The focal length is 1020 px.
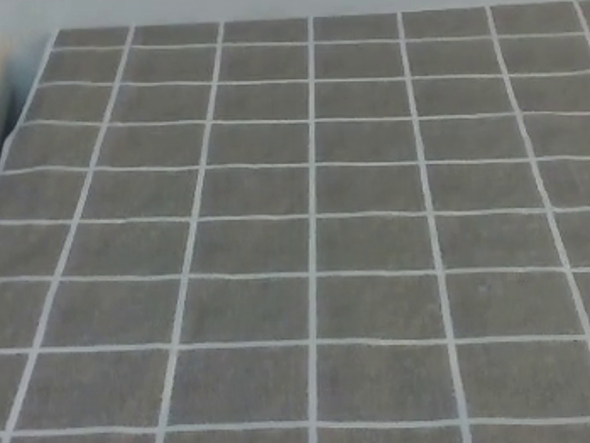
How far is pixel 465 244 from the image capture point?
399 millimetres

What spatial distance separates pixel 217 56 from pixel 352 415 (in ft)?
0.880

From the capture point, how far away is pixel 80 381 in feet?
1.129

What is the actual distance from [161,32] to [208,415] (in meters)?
0.292

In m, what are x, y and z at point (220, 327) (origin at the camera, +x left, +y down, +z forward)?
(0.027, 0.038, 0.364)

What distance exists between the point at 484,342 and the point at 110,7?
12.54 inches

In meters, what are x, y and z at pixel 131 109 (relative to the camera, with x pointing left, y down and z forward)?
(0.078, -0.053, 0.497)

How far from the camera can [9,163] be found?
46.0cm

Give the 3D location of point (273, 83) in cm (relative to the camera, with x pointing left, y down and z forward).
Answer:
(1.1, -6.8, 51.5)

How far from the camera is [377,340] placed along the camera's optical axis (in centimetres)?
35.5

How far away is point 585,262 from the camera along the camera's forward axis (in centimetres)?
38.5

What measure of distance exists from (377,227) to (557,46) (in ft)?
0.607

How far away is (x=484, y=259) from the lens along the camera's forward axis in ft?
1.279

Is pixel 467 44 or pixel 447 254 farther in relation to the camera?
pixel 467 44

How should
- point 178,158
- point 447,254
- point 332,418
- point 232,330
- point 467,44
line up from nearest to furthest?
point 332,418, point 232,330, point 447,254, point 178,158, point 467,44

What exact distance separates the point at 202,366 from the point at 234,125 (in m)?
0.164

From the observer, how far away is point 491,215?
1.355 ft

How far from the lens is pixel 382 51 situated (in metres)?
0.538

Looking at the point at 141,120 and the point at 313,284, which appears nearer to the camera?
the point at 313,284

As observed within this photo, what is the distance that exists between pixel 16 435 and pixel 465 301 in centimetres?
16.2

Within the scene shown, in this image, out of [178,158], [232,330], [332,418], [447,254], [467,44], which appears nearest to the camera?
[332,418]

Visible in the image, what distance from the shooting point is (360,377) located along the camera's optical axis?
1.113 feet

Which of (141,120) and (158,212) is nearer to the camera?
(158,212)
